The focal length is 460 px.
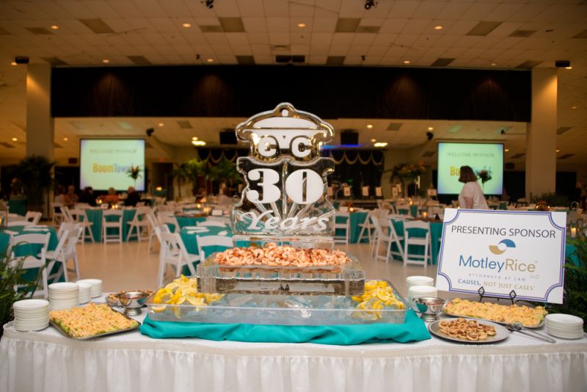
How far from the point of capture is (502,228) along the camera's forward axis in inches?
86.3

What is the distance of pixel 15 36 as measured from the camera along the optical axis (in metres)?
10.4

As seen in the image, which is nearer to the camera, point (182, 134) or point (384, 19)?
point (384, 19)

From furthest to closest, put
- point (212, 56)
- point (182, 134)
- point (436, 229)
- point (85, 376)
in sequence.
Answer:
point (182, 134) > point (212, 56) > point (436, 229) > point (85, 376)

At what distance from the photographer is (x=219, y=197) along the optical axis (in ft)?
47.1

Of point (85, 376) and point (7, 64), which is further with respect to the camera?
point (7, 64)

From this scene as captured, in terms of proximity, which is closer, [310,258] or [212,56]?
[310,258]

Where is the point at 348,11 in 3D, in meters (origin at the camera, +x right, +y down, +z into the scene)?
(1.06, -3.58, 8.96)

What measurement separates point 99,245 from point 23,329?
7924 millimetres

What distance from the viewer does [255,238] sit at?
221 cm

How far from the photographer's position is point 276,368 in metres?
1.75

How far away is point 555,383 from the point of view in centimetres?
177

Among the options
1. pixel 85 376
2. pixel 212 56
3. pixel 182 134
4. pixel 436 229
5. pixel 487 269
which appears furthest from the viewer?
pixel 182 134

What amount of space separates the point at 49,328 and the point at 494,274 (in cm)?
199

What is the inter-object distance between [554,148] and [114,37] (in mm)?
11755

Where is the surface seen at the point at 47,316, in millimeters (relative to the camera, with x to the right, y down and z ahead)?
(-1027, 503, 1928)

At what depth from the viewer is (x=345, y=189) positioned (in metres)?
12.5

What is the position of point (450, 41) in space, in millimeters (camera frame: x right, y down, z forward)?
(3600, -3550, 10625)

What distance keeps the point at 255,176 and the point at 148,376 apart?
1.00m

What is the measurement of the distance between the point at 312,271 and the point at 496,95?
1273 centimetres

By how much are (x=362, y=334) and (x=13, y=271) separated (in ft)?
5.10

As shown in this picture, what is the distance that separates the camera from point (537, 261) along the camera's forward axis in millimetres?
2123

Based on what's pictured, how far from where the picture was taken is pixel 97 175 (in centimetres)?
1664
